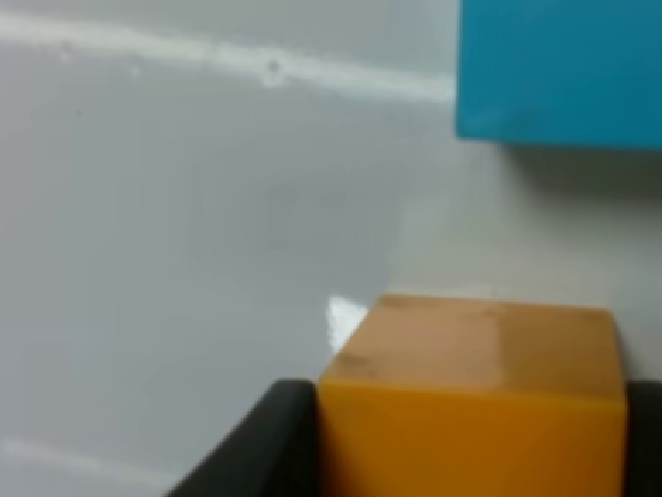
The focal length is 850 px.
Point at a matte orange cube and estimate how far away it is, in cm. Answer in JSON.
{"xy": [474, 415], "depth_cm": 10.3}
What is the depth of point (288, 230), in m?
0.153
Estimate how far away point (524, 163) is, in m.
0.144
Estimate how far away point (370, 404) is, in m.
0.105
